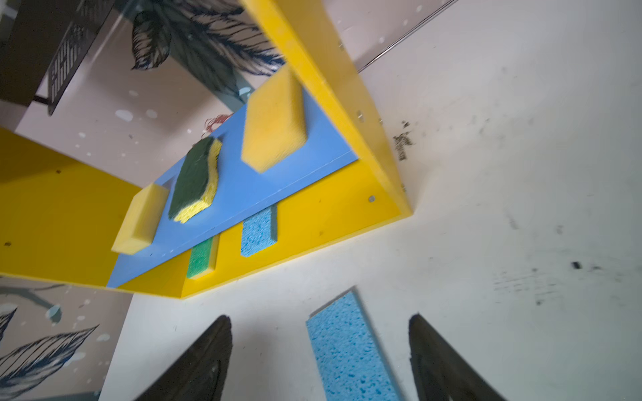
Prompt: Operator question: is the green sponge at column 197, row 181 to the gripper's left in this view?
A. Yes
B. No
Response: A

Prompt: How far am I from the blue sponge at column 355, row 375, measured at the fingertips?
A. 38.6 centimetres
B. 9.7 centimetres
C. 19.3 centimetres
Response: C

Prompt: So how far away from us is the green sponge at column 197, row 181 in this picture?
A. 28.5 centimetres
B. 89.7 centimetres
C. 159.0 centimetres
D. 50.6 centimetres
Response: A

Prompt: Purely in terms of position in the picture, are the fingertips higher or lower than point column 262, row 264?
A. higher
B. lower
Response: B

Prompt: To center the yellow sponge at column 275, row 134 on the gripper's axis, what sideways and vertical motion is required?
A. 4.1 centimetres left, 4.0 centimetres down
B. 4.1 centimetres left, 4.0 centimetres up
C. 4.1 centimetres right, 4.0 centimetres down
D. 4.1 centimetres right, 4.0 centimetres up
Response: B

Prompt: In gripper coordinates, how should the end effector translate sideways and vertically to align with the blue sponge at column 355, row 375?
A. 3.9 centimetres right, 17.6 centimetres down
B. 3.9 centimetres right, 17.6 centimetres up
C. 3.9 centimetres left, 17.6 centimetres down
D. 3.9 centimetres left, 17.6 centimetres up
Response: A

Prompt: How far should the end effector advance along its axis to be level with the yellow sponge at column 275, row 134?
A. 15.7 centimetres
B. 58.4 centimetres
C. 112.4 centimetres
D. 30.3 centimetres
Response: A

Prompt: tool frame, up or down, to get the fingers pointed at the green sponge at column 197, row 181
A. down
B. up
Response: A

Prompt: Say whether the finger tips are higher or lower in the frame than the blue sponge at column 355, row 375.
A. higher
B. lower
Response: A

